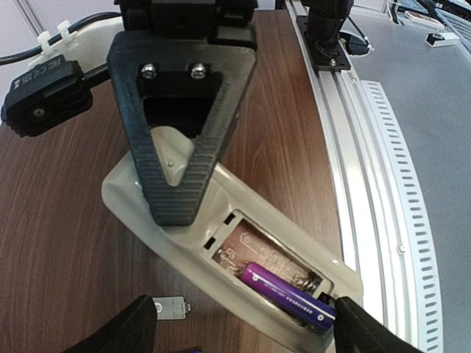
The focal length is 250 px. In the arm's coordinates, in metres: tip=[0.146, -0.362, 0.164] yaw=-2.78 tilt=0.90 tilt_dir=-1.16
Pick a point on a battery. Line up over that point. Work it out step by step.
Battery: at (296, 301)
Going straight down, the gripper lands at: (244, 312)
Offset right in the picture ≈ 0.021 m
Offset up in the picture ≈ 0.004 m
Picture right, in the arm's axes = (cos(yaw), sin(yaw)) = (cos(-2.78), sin(-2.78)) = (-0.935, -0.354)
Picture up, in the arm's axes = (-sin(yaw), cos(yaw)) = (0.354, -0.935)
Move = offset right · picture right + offset up · picture up = 0.021 · (-0.935, -0.354) + 0.004 · (0.354, -0.935) = (-0.018, -0.011) m
Target = tip + move = (0.146, -0.362) + (-0.018, -0.011) = (0.128, -0.373) m
Length of the move = √((-0.018)² + (-0.011)²) = 0.021 m
Lined up already (within 0.02 m)? 0.021 ≥ 0.02, so no
